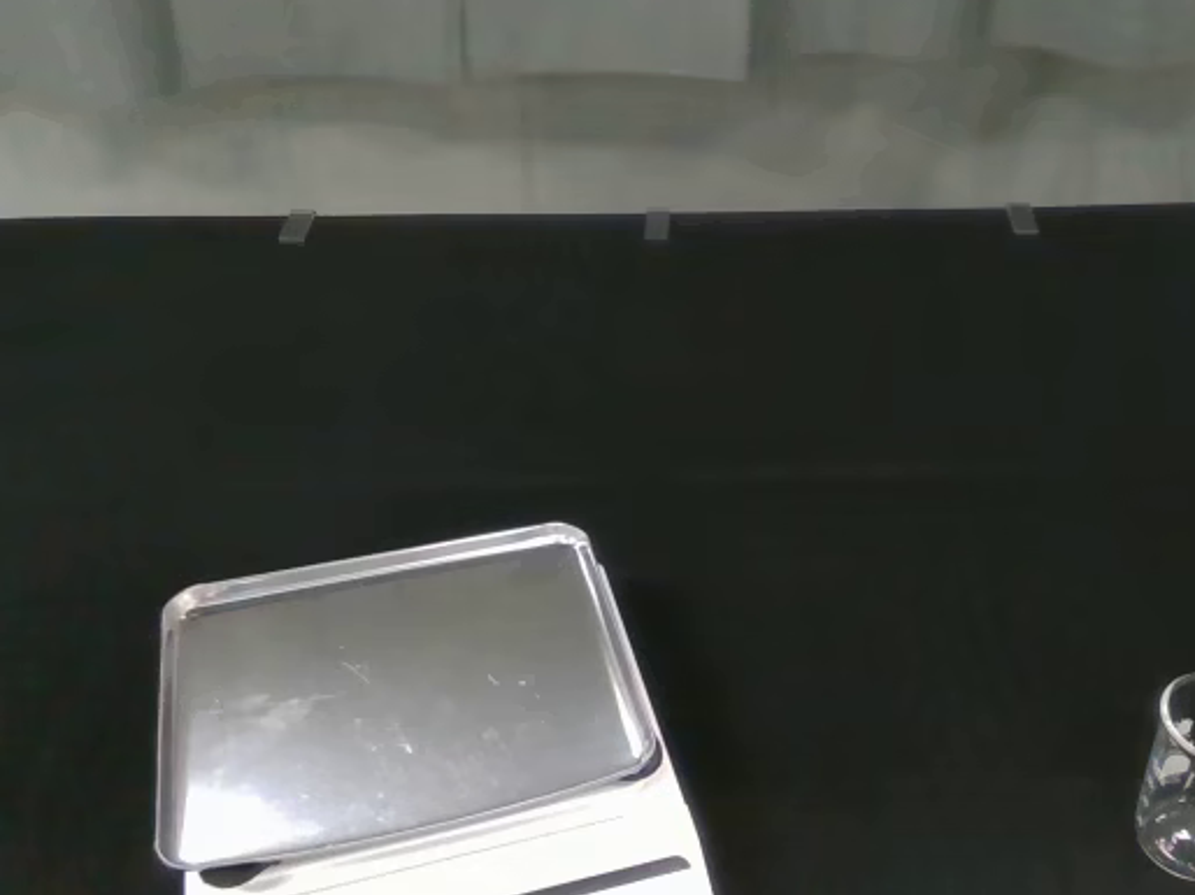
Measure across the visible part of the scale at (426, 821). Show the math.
Real size ≈ 18.6 cm
Edges: (184, 875), (679, 789)
Apparent size = √((679 − 184)² + (875 − 789)²) = 502 px
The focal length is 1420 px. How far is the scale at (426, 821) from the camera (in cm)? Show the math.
Distance = focal length × real size / apparent size = 1420 × 18.6 / 502 = 52.6 cm
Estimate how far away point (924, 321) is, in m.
0.938
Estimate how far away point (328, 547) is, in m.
0.757
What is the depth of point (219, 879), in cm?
52.9
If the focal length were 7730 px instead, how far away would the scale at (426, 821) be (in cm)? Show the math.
Distance = focal length × real size / apparent size = 7730 × 18.6 / 502 = 286.4 cm
